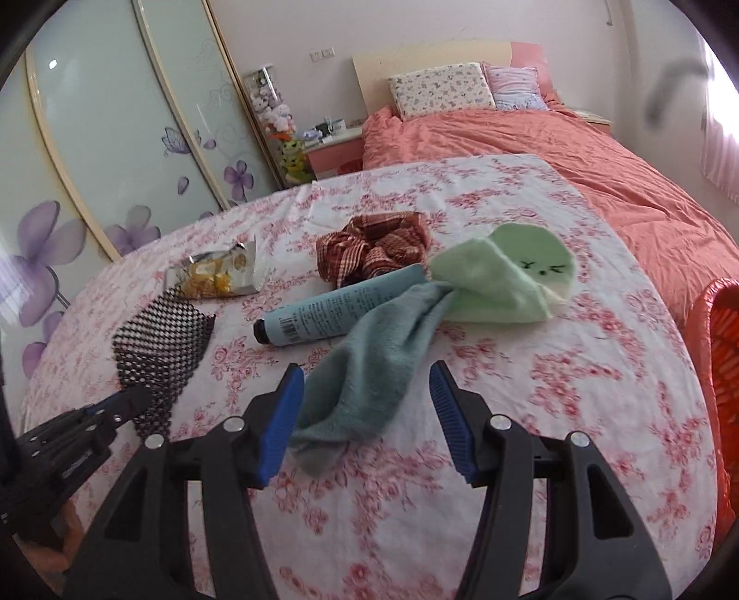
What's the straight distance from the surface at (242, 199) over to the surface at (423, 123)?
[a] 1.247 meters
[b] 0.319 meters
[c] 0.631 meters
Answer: a
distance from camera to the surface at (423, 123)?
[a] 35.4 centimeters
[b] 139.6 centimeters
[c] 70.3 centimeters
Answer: b
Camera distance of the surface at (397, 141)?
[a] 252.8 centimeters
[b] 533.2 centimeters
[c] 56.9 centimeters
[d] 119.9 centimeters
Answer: d
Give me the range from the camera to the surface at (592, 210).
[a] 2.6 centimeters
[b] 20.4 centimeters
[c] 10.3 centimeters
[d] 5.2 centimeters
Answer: b
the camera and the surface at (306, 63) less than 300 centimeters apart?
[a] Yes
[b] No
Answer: a
